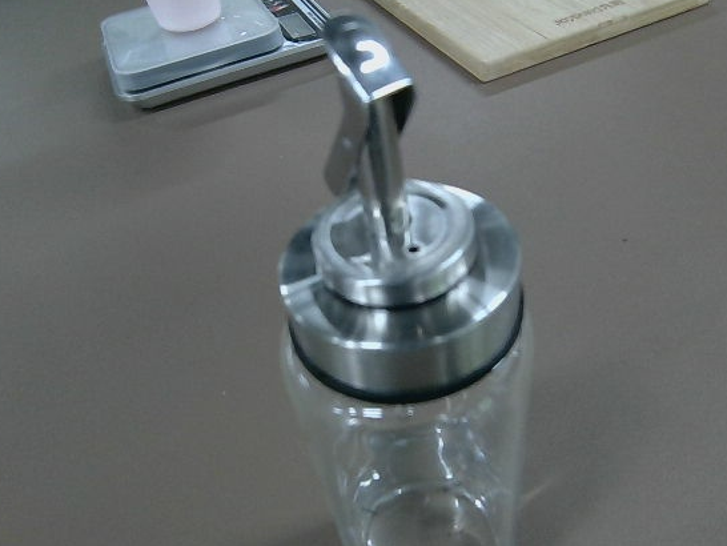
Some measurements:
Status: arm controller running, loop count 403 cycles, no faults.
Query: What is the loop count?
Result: 403 cycles
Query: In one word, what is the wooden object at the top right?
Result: board
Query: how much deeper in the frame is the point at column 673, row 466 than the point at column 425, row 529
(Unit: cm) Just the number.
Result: 9.7
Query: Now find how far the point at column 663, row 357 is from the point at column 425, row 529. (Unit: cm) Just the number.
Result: 18.9
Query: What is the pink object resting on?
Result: a gray kitchen scale
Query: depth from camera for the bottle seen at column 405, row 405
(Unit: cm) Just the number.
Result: 12.3
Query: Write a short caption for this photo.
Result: A clear container with a metal pouring top stands on a brown surface.
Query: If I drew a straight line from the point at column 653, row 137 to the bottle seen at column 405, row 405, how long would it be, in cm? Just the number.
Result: 37.0
